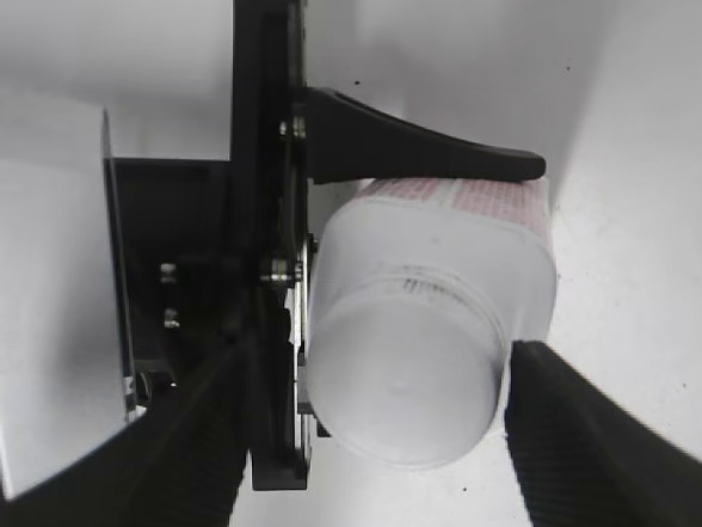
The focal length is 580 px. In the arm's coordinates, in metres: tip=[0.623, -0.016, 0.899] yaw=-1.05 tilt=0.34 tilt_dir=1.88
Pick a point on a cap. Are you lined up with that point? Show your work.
Cap: pixel (400, 383)
Going straight down, the gripper lands at: (379, 387)
Offset right in the picture: about 0.007 m
Offset up in the picture: about 0.005 m
Picture right, in the arm's axes = (cos(yaw), sin(yaw)) = (cos(-1.05), sin(-1.05)) = (0.498, -0.867)
Picture up, in the arm's axes = (-sin(yaw), cos(yaw)) = (0.867, 0.498)
Move = offset right * picture right + offset up * picture up = 0.007 * (0.498, -0.867) + 0.005 * (0.867, 0.498) = (0.008, -0.004) m
Target = tip + move = (0.623, -0.016) + (0.008, -0.004) = (0.631, -0.020) m
Length of the move = sqrt(0.008^2 + (-0.004)^2) = 0.009 m
Lined up (within 0.02 m)? 0.009 < 0.02, so yes
